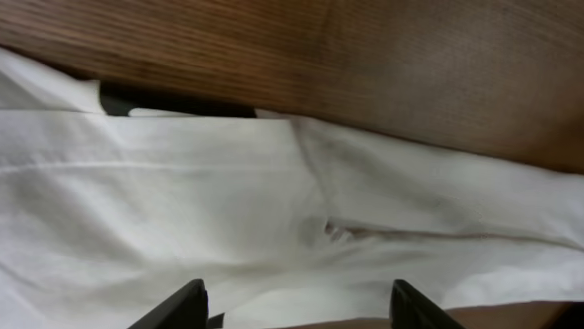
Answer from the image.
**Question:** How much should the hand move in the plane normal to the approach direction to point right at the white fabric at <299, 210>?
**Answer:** left 1 millimeter; down 34 millimeters

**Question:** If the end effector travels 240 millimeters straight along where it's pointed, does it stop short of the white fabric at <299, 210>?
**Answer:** no

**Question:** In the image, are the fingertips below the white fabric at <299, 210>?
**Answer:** yes

